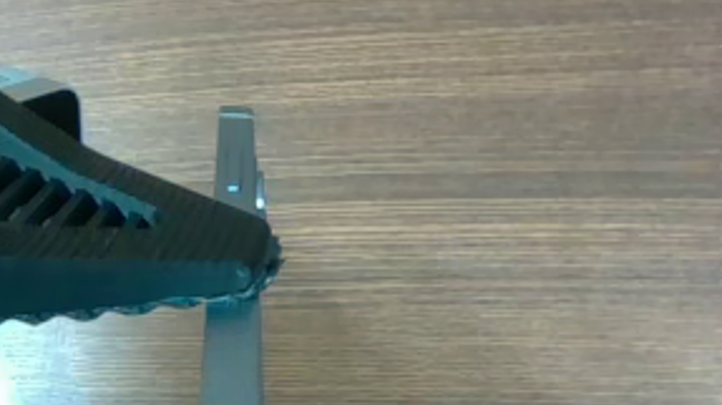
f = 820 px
Point column 466, row 315 — depth?
(1) 71.9 centimeters
(2) 38.0 centimeters
(3) 136.1 centimeters
Answer: (2)
What's the straight distance from point column 516, row 144 over to point column 466, row 315?
(1) 8.9 centimeters
(2) 18.2 centimeters
Answer: (1)
Along the viewing direction, how far away is point column 421, row 59?
(1) 86.5 centimeters
(2) 43.0 centimeters
Answer: (2)
Give an estimate of the distance between point column 240, row 398 and point column 660, row 383.
(1) 62.1 centimeters
(2) 122.6 centimeters
(3) 242.1 centimeters
(4) 31.4 centimeters
Answer: (4)
Report the depth value at point column 516, row 144.
(1) 375.0 centimeters
(2) 179.7 centimeters
(3) 86.1 centimeters
(4) 41.2 centimeters
Answer: (4)
Any idea how far point column 28, row 59 is from point column 421, row 59?
(1) 7.7 centimeters
(2) 21.2 centimeters
(3) 12.8 centimeters
(4) 35.1 centimeters
Answer: (2)
